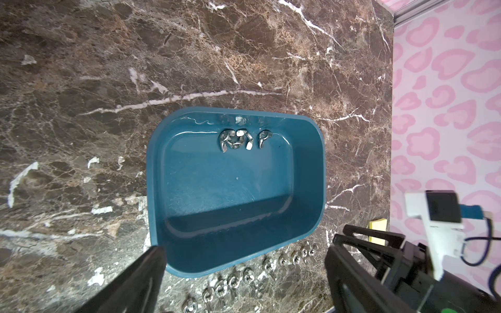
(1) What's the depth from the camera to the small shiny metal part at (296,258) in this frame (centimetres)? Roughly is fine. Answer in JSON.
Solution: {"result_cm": 33}
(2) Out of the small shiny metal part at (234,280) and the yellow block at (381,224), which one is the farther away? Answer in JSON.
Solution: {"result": "yellow block"}
